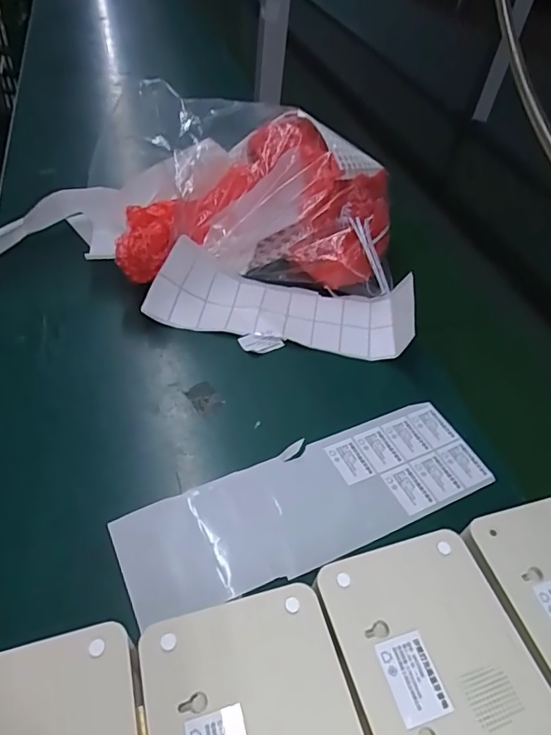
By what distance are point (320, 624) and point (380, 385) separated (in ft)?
0.805

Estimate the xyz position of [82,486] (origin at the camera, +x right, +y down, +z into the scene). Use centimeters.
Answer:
(-15.1, 9.3, 38.9)

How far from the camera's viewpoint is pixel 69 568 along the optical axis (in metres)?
0.355

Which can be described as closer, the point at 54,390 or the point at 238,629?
the point at 238,629

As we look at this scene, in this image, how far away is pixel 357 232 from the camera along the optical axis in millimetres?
546

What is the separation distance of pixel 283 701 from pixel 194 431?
0.221 metres

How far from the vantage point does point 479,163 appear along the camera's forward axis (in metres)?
0.970

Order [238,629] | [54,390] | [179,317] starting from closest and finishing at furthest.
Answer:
[238,629] < [54,390] < [179,317]

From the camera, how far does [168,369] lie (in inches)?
18.50

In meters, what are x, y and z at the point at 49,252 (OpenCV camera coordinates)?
(-0.253, -0.129, 0.560)

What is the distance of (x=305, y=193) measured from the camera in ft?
1.777

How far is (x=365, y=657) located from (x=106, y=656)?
5.50 inches

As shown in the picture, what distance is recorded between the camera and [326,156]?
535 mm

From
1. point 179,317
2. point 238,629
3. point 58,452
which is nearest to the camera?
point 238,629

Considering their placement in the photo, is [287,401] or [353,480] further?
[287,401]

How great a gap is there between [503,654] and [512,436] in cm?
23.1

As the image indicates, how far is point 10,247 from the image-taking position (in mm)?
543

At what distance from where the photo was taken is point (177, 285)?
0.520m

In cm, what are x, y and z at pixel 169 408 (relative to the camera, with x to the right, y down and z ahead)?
(-9.4, 3.6, 44.1)

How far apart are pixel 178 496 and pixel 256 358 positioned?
162mm

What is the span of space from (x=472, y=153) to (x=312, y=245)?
62.6 centimetres

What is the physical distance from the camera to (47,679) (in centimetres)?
25.5

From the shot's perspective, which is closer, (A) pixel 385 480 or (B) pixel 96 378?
(A) pixel 385 480
